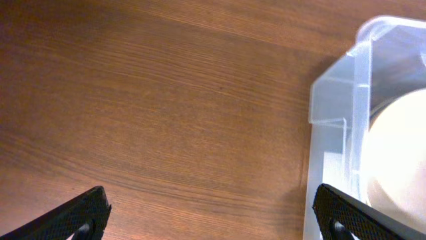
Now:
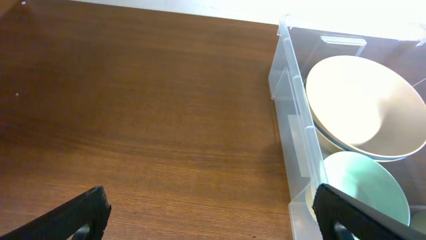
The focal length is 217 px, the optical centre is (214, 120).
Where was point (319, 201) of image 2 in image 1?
on the gripper
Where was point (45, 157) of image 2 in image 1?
[27, 181]
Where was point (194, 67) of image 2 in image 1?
[209, 58]
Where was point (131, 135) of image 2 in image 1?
[124, 162]
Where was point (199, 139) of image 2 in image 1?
[206, 173]
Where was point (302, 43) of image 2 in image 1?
[383, 56]
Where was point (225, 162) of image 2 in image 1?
[233, 207]
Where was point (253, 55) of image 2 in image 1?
[299, 40]
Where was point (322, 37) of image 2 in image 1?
[423, 55]
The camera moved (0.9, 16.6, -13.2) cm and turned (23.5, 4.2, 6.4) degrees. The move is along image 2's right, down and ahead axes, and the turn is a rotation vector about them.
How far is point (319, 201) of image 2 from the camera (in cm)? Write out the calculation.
In image 1: it moves with the camera, so can't triangulate
Depth ≈ 9.3 cm
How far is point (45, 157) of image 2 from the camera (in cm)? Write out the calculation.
In image 1: (27, 181)
Lens distortion: small
Without the rotation = (27, 181) rotated by (-23.5, -4.2, -6.4) degrees = (-46, 341)
Shift in y = 341 - 157 = 184 px
Pixels from centre = 341 - 120 = 221 px
Depth = (focal length × move down - pixels from centre × move ahead) / shift = (217 × 16.6 - 221 × (-13.2)) / 184 = (3602.2 - (-2917.2)) / 184 = 6519.4 / 184 = 35.4 cm
